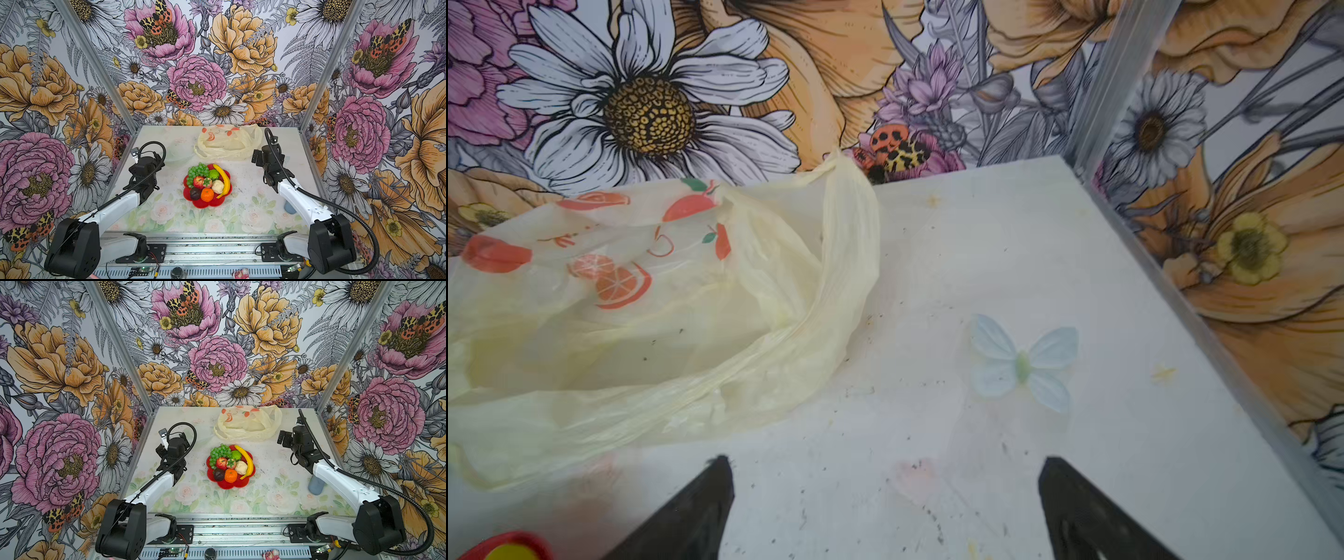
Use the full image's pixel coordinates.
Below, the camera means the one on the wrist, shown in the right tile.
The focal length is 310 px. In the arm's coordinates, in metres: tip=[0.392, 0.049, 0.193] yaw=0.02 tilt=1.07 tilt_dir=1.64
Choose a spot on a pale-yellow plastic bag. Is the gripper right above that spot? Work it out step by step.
Pale-yellow plastic bag: at (617, 315)
Spot straight below the gripper: (906, 506)
Error right in the picture ≈ -0.340 m
Error up in the picture ≈ 0.189 m
Picture right, in the arm's axes = (cos(yaw), sin(yaw)) = (cos(0.02), sin(0.02)) = (1.000, 0.020)
Picture up, in the arm's axes = (-sin(yaw), cos(yaw)) = (-0.020, 1.000)
Move = error right · picture right + error up · picture up = -0.340 · (1.000, 0.020) + 0.189 · (-0.020, 1.000) = (-0.344, 0.182) m
New position = tip + move = (0.392, 0.049) + (-0.344, 0.182) = (0.048, 0.231) m
Distance to move = √((-0.344)² + 0.182²) = 0.389 m
Lined up (within 0.02 m)? 0.389 ≥ 0.02, so no
